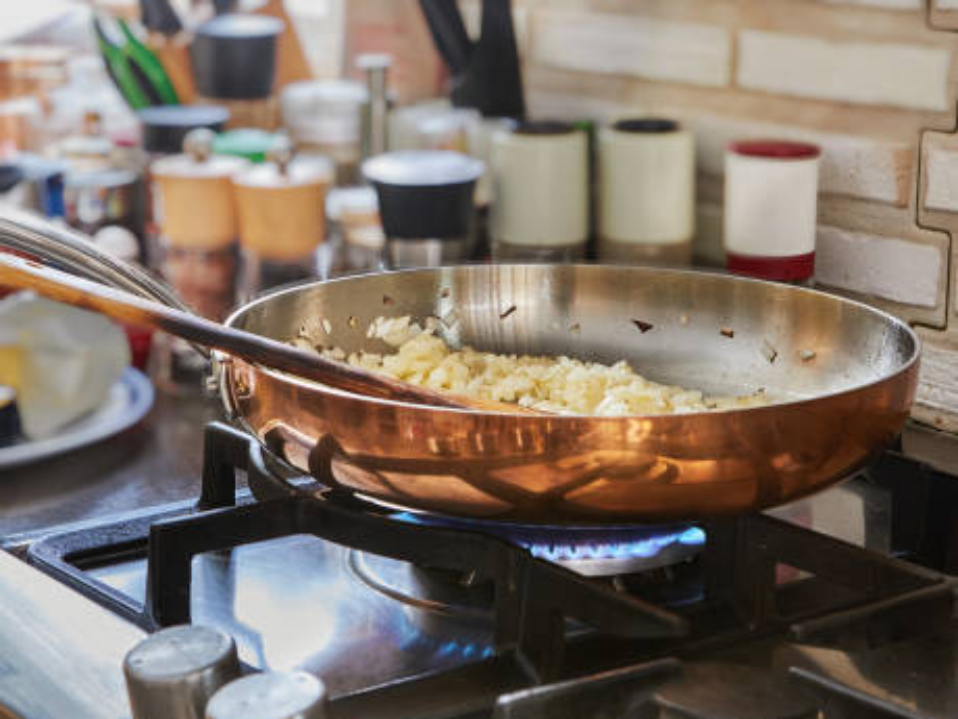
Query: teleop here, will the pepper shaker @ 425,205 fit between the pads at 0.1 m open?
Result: yes
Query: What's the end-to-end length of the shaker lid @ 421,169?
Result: approx. 0.07 m
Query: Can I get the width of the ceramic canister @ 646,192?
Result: approx. 0.05 m
